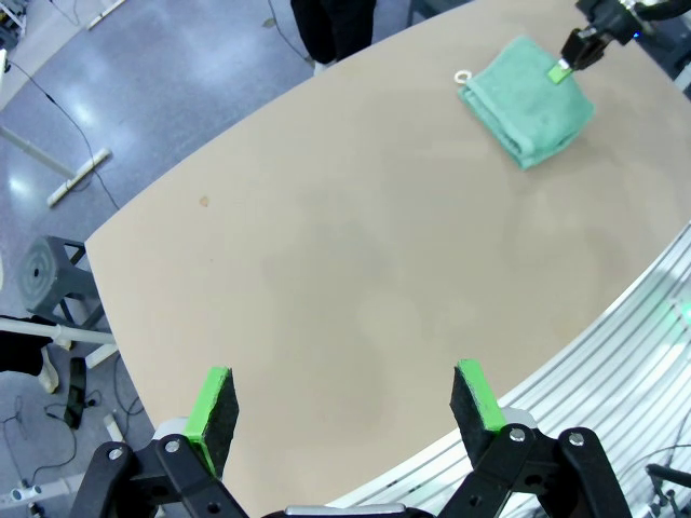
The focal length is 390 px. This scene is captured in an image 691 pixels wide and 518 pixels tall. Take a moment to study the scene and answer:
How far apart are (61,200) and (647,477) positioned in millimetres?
2618

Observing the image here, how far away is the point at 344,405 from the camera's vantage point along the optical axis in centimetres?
50.8

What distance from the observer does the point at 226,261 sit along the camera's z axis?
22.92 inches

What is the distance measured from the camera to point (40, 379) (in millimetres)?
1494

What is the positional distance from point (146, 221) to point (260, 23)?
1777mm

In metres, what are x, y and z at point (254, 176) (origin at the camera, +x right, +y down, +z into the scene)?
(-0.146, -0.145, 0.612)

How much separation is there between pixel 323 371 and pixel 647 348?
2.009 feet

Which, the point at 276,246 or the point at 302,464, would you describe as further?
the point at 276,246

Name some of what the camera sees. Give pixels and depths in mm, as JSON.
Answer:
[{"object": "towel", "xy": [527, 98], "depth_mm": 512}]

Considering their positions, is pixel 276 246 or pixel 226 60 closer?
pixel 276 246

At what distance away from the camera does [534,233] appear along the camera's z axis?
52.9 cm

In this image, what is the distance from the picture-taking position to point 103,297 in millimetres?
601

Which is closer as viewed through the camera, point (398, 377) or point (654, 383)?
point (398, 377)

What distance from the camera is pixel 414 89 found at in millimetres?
613

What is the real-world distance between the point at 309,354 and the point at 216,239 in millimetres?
233

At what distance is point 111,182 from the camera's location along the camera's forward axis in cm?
172.9

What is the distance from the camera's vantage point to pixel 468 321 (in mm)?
514

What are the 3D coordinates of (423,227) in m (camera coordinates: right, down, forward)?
(0.114, -0.056, 0.553)
